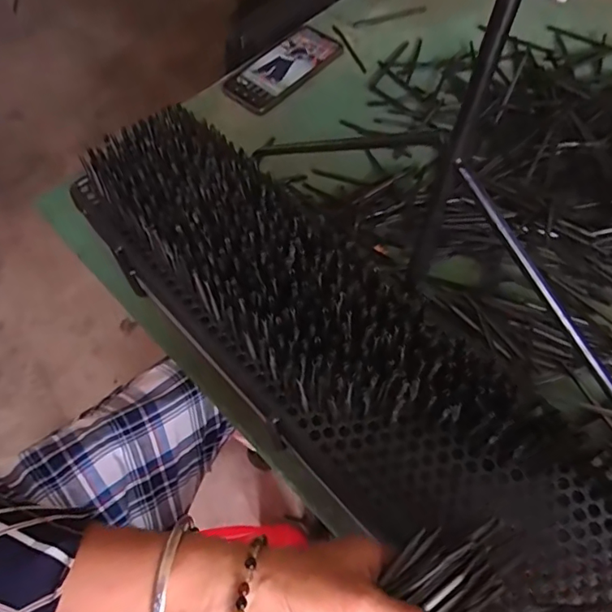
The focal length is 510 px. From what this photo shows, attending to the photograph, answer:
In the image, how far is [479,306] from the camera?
479 mm

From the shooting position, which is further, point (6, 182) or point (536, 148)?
point (6, 182)

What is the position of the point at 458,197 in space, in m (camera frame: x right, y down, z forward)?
(0.164, -0.117, 0.547)

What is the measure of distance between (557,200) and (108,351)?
0.986 meters

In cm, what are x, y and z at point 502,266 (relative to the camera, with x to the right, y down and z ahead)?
(19.4, -3.9, 50.1)

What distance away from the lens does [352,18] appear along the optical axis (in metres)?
0.726

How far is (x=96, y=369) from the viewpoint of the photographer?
116.3cm

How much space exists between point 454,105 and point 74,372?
0.985 meters

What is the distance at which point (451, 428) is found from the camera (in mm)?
354

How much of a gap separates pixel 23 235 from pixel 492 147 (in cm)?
119.6

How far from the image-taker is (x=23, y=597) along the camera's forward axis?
0.856 feet

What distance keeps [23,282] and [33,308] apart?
0.231 feet

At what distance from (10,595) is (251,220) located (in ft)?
0.932

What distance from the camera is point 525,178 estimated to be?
21.69 inches

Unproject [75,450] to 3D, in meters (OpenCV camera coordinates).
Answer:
(-0.217, 0.136, 0.478)

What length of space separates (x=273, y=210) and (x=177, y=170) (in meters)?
0.098

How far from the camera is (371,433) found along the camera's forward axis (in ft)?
1.187

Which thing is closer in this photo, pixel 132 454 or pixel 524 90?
pixel 132 454

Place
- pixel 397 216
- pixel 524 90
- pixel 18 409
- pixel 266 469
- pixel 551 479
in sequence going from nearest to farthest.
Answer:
pixel 551 479
pixel 397 216
pixel 524 90
pixel 266 469
pixel 18 409

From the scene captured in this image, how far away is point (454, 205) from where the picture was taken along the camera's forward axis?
544 mm

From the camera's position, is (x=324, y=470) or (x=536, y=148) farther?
(x=536, y=148)

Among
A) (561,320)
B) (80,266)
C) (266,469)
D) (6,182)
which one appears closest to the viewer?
(561,320)

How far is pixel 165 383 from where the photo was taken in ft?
1.783
